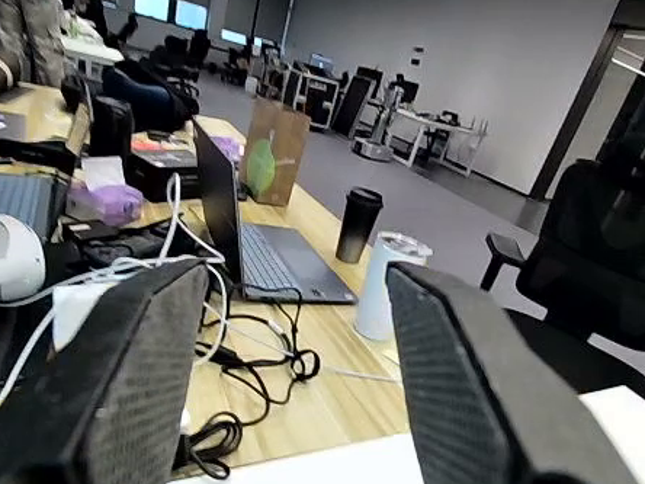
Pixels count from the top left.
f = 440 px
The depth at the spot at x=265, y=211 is 119.5 cm.
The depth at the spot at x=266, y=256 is 89.3 cm.
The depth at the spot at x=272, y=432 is 50.7 cm.
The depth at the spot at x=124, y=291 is 7.5 cm.
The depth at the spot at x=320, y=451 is 50.1 cm.
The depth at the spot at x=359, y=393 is 61.5 cm.
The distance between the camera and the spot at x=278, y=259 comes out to 89.5 cm.
